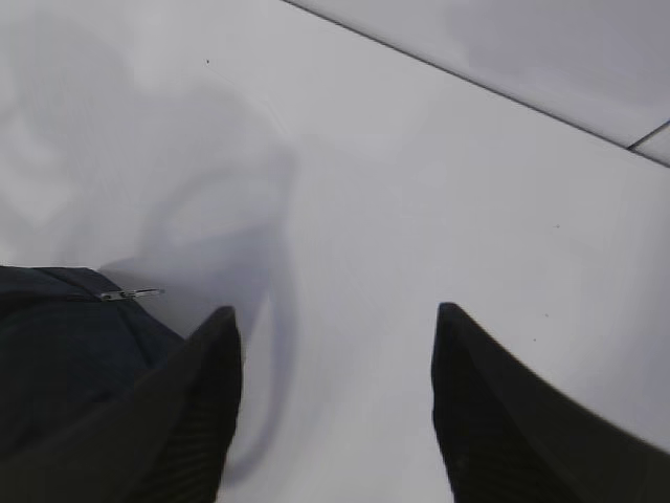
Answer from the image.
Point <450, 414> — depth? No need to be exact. 103 millimeters.
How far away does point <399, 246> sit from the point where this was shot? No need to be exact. 347 millimeters.
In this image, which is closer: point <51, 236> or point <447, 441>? Point <447, 441>.
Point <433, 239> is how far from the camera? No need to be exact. 346 millimeters.
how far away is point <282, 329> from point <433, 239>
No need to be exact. 119 millimeters.
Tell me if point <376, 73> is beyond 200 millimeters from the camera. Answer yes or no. Yes.
